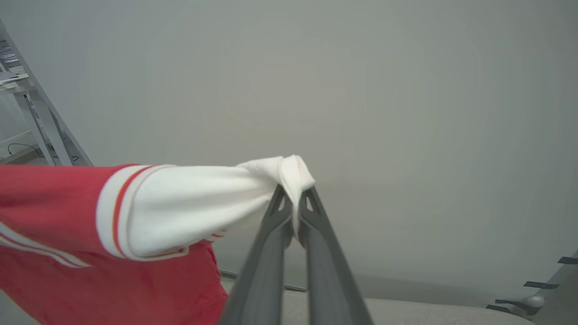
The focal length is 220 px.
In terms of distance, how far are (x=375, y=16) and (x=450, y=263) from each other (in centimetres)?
52.1

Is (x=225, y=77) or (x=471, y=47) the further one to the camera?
(x=225, y=77)

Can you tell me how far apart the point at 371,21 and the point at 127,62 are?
431mm

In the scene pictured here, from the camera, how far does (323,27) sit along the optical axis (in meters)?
0.303

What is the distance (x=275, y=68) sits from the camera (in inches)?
13.84

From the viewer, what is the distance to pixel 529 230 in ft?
1.275

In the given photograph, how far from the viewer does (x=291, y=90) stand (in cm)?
36.4

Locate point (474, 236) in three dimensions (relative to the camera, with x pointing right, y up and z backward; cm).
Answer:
(36.7, -14.8, -42.6)

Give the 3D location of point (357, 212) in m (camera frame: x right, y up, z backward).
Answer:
(0.146, -0.107, -0.464)

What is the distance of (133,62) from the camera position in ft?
1.327

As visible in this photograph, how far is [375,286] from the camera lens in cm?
58.4

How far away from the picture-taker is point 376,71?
0.318m

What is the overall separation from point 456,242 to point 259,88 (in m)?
0.493

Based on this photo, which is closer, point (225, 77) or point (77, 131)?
point (225, 77)

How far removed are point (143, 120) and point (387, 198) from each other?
527 millimetres

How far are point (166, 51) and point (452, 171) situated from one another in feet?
1.733

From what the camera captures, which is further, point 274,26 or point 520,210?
point 520,210

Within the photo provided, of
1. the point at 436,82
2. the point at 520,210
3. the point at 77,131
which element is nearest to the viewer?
the point at 436,82

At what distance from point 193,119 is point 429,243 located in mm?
552

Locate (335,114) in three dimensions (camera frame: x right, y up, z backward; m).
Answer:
(0.078, 0.077, -0.365)

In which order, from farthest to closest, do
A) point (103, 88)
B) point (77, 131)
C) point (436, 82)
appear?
point (77, 131)
point (103, 88)
point (436, 82)

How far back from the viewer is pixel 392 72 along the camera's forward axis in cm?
31.4

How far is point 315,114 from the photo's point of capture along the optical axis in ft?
1.226
